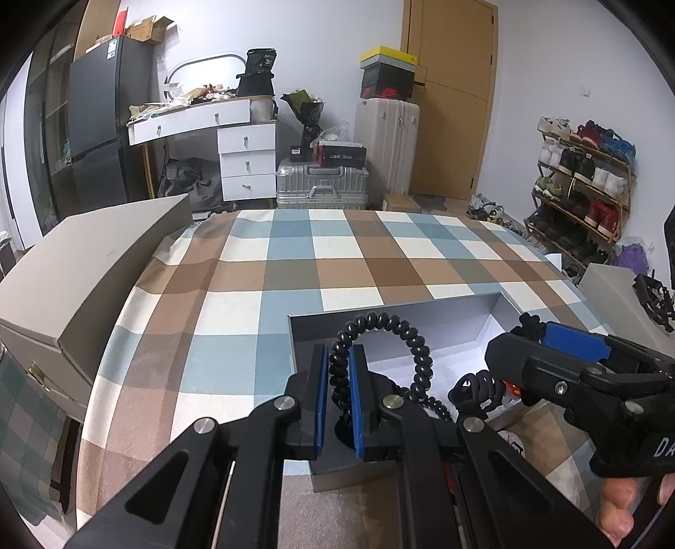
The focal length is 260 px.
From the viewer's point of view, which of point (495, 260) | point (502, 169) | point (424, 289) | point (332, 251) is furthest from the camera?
point (502, 169)

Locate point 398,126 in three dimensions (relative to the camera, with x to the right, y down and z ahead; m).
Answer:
(0.348, -0.927, 1.254)

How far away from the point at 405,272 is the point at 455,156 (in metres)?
2.111

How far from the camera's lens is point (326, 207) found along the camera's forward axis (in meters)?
1.290

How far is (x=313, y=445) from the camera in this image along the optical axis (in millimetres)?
65

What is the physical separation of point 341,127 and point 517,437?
167.7 cm

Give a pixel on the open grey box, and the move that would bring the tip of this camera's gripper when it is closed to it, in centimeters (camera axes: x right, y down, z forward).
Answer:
[304,338], offset (-2.2, -0.2, 4.0)

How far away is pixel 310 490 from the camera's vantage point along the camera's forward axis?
0.125m

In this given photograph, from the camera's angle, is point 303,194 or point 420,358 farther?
point 303,194

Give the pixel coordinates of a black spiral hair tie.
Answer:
(416, 346)

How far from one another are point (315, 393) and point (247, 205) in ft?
5.326

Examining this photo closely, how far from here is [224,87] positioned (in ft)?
3.994

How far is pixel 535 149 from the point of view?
1.273 metres

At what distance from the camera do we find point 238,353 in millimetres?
206

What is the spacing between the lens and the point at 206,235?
35.9cm

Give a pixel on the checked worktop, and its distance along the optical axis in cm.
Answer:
[295,270], 30.9 cm

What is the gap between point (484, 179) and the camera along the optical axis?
1926 millimetres

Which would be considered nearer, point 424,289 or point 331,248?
point 424,289

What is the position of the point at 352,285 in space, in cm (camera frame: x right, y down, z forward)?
(1.6, -0.4, 29.6)

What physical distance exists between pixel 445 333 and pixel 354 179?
3.871ft
